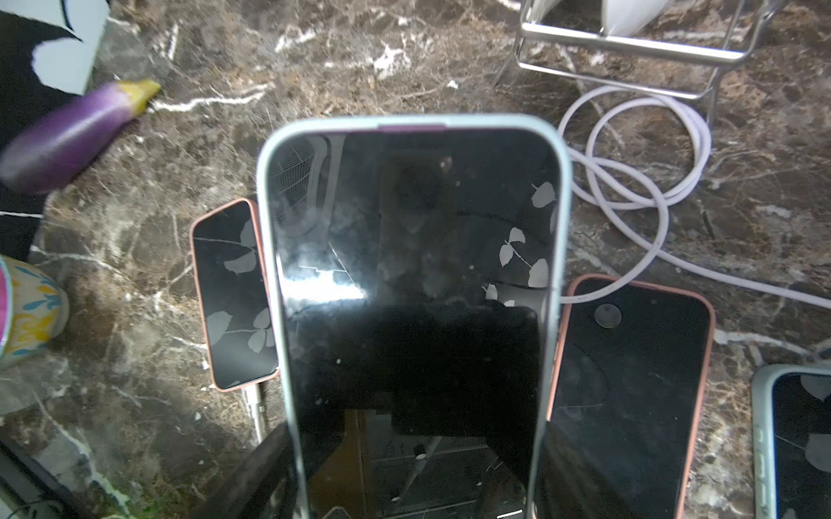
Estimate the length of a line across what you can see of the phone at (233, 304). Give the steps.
Real size ≈ 15.2 cm
Opposite edges: (220, 206), (245, 384)
Size in pixels = √((245 - 220)² + (384 - 206)²) = 180 px
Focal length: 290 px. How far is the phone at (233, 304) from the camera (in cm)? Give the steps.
Distance = focal length · real size / size in pixels = 290 · 15.2 / 180 = 24.5 cm
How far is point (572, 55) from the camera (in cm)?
20.6
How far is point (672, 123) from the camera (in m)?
0.185
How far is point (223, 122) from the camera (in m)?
0.298
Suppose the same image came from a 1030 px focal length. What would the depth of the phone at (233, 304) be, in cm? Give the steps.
Distance = focal length · real size / size in pixels = 1030 · 15.2 / 180 = 87.0 cm
